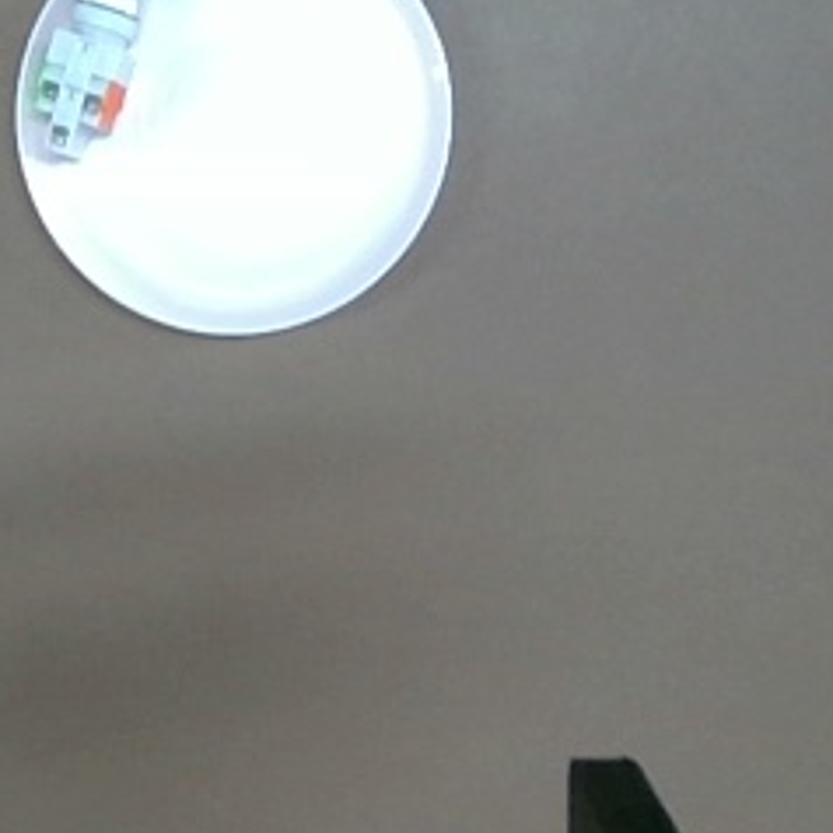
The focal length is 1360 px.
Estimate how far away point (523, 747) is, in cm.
60.0
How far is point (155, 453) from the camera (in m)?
0.601
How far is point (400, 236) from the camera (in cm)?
57.6
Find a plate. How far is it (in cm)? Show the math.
Position in the image: (264, 176)
Edge pixels: (15, 115), (449, 115)
Apparent span = 449 - 15 = 434 px
Actual span ≈ 18.4 cm
Depth = focal length * actual span / apparent span = 1360 * 18.4 / 434 = 57.7 cm
